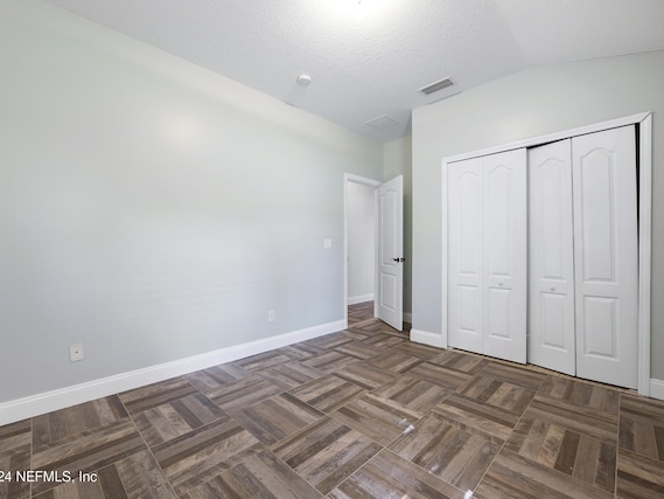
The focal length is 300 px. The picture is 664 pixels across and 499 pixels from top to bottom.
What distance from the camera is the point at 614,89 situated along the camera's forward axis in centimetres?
232

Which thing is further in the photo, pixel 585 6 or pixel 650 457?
pixel 585 6

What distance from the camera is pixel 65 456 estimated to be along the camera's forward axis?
1687 millimetres

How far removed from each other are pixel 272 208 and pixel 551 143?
2790mm

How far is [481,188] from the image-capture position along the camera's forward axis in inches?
122

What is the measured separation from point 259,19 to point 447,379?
3190mm

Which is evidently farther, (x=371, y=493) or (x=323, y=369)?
(x=323, y=369)

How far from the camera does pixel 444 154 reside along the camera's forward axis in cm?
336

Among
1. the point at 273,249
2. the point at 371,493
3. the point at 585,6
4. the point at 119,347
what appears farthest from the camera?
the point at 273,249

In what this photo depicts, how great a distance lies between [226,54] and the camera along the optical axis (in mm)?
2648

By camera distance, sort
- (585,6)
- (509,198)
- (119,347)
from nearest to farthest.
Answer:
(585,6) < (119,347) < (509,198)

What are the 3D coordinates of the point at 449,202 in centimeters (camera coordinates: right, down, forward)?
(132, -52, 333)

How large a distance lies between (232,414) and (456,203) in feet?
9.39

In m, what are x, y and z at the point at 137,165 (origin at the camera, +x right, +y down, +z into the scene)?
(-1.56, -0.67, 2.50)

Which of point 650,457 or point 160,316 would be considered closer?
point 650,457

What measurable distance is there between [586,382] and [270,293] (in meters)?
3.00

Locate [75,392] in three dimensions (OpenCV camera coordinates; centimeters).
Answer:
(-181, 101, 222)

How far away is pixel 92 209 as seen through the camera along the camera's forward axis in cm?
231

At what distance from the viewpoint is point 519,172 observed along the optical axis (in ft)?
9.28

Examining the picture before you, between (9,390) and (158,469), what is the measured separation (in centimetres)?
128

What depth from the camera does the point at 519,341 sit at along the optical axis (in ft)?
9.31

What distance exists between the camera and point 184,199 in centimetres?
276

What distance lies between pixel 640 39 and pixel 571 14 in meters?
0.58
